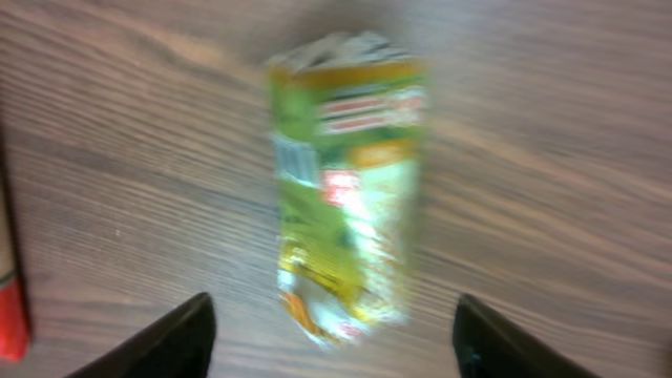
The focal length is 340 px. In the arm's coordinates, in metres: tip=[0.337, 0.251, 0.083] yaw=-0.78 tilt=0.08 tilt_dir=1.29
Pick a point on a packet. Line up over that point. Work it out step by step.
Packet: pixel (349, 99)
Going straight down, the gripper lands at: (337, 236)
Error right in the picture ≈ 0.003 m
Error up in the picture ≈ 0.054 m
Picture right, in the arm's axes = (cos(yaw), sin(yaw)) = (cos(-0.78), sin(-0.78)) = (0.711, -0.703)
Picture up, in the arm's axes = (-sin(yaw), cos(yaw)) = (0.703, 0.711)
Move = error right × picture right + error up × picture up = 0.003 × (0.711, -0.703) + 0.054 × (0.703, 0.711) = (0.040, 0.036) m
New position = tip + move = (0.337, 0.251) + (0.040, 0.036) = (0.377, 0.287) m
Length of the move = √(0.040² + 0.036²) = 0.054 m
Already lined up (within 0.02 m)? 0.054 ≥ 0.02, so no
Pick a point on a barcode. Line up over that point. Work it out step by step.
Barcode: pixel (295, 152)
Going straight down, the gripper lands at: (337, 236)
Error right in the picture ≈ -0.016 m
Error up in the picture ≈ 0.033 m
Picture right, in the arm's axes = (cos(yaw), sin(yaw)) = (cos(-0.78), sin(-0.78)) = (0.711, -0.703)
Picture up, in the arm's axes = (-sin(yaw), cos(yaw)) = (0.703, 0.711)
Move = error right × picture right + error up × picture up = -0.016 × (0.711, -0.703) + 0.033 × (0.703, 0.711) = (0.012, 0.035) m
New position = tip + move = (0.337, 0.251) + (0.012, 0.035) = (0.349, 0.286) m
Length of the move = √(0.012² + 0.035²) = 0.037 m
Already lined up (within 0.02 m)? 0.037 ≥ 0.02, so no
